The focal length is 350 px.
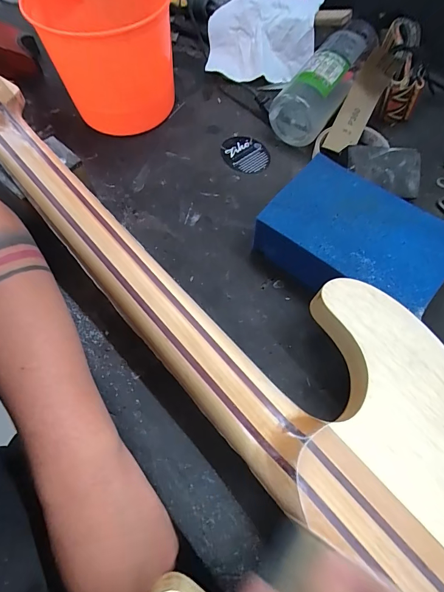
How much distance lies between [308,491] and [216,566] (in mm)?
105

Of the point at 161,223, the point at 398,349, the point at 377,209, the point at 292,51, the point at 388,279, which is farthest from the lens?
the point at 292,51

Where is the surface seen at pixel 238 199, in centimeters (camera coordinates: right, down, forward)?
(1.9, -11.0, 40.0)

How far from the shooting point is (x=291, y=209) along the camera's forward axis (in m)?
0.320

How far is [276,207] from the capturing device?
1.053ft

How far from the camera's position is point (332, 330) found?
10.85 inches

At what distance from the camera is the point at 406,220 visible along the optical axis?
0.312 metres

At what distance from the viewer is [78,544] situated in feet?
0.791

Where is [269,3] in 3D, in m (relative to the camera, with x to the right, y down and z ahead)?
(0.063, -0.388, 0.464)

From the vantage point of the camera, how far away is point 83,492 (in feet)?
0.795

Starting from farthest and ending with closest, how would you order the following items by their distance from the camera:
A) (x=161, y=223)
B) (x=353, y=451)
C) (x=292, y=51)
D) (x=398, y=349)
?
1. (x=292, y=51)
2. (x=161, y=223)
3. (x=398, y=349)
4. (x=353, y=451)

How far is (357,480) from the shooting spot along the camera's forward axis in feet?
0.743

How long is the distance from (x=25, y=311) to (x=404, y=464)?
300 mm

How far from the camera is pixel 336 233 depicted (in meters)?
0.309

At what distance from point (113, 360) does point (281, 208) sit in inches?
8.26

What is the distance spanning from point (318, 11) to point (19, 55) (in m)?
0.402

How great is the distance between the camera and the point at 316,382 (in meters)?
0.312

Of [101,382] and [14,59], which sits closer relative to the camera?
[101,382]

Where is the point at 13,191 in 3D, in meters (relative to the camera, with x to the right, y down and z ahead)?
(-0.205, -0.102, 0.343)

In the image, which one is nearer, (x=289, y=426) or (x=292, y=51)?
(x=289, y=426)

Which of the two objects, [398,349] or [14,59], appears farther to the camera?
[14,59]

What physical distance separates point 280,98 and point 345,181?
0.464ft

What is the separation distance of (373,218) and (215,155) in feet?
0.682
